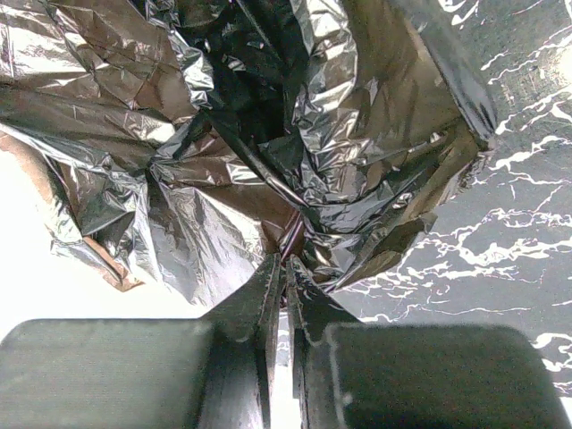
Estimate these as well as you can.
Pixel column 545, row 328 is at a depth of 40.9 centimeters.
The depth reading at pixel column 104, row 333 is 3.3 centimeters.
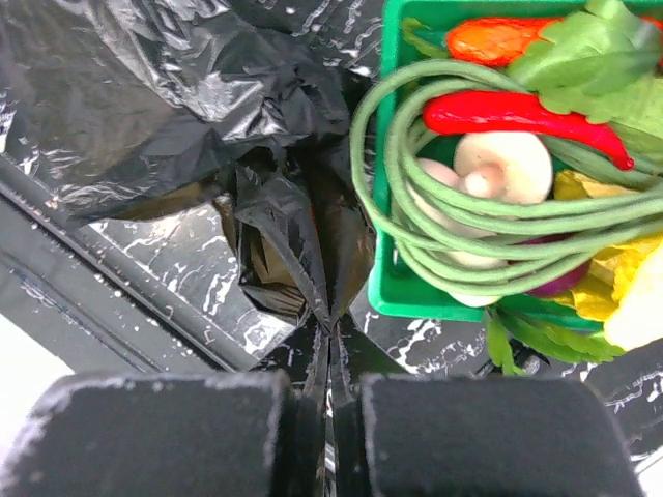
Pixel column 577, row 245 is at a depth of 27.4 centimeters.
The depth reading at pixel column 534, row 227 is 27.7 centimeters.
